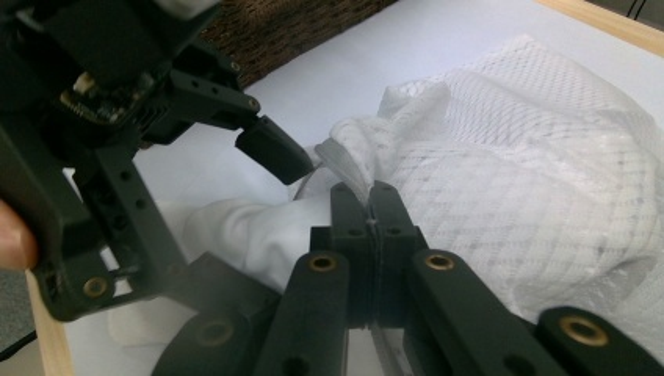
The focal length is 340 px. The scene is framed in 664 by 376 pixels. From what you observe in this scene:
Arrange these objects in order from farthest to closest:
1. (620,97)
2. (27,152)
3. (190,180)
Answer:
(190,180), (620,97), (27,152)

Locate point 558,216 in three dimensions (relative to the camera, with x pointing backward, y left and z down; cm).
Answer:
(-15.4, -10.3, 1.3)

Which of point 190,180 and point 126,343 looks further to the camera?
point 190,180

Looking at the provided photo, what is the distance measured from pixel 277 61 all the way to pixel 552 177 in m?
0.27

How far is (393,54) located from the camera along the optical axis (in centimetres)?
33.5

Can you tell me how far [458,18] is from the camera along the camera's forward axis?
34.7 centimetres

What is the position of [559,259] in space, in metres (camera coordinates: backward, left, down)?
(-0.145, -0.098, 0.031)

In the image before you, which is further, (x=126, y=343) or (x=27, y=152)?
(x=126, y=343)

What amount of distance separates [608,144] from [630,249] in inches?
2.32

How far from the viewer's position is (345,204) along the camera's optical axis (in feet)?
0.34

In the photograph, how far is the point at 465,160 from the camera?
177 millimetres

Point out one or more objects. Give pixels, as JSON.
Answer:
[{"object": "mesh bag", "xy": [541, 180]}]

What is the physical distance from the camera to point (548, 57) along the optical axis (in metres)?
0.27

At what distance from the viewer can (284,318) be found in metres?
0.06

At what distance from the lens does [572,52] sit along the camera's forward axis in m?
0.30

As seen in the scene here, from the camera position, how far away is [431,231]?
0.499ft

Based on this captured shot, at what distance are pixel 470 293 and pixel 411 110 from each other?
14.4cm

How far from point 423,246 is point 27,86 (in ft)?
0.38
